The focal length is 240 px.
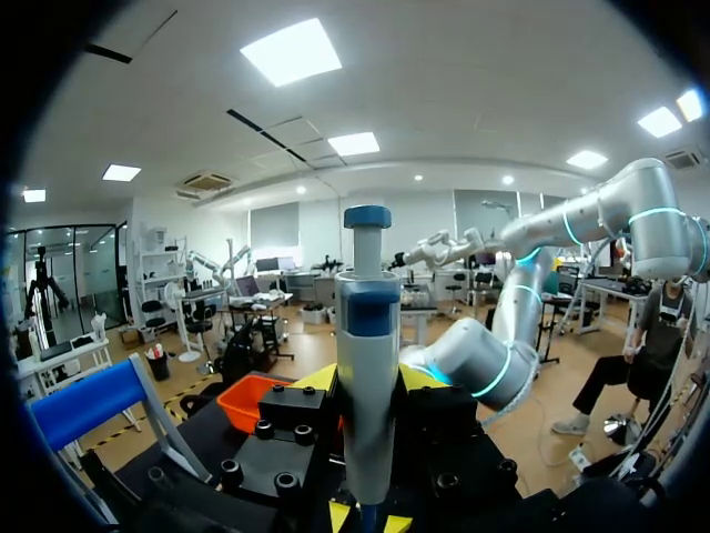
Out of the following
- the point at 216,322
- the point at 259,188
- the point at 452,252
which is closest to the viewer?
the point at 452,252

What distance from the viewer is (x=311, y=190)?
4.47m

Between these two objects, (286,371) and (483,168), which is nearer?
(286,371)

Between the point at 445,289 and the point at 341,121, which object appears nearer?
the point at 341,121

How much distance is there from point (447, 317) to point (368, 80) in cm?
358.1

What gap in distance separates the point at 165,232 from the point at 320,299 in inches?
136.14

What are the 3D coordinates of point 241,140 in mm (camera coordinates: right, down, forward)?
(-1495, -1648, 2175)

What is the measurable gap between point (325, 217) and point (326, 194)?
1.759ft

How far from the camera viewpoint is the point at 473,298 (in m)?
4.57

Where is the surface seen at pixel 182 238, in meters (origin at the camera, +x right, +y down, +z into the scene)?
(-3.916, -0.853, 3.848)

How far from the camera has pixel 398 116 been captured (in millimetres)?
2073

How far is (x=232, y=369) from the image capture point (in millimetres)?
964

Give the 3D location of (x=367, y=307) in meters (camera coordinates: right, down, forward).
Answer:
(0.000, 0.010, 0.078)

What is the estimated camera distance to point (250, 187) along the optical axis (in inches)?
150.46

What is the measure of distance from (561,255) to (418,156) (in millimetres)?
3636

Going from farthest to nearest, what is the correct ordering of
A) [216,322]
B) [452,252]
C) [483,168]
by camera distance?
1. [216,322]
2. [483,168]
3. [452,252]

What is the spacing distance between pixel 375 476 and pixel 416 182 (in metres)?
4.74

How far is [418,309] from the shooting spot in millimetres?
1627

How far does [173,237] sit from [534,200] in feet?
26.59

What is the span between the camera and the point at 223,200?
4.13m

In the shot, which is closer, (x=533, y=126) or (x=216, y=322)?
(x=533, y=126)

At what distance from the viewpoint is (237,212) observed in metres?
5.55

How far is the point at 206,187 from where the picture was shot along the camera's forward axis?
335.3 cm
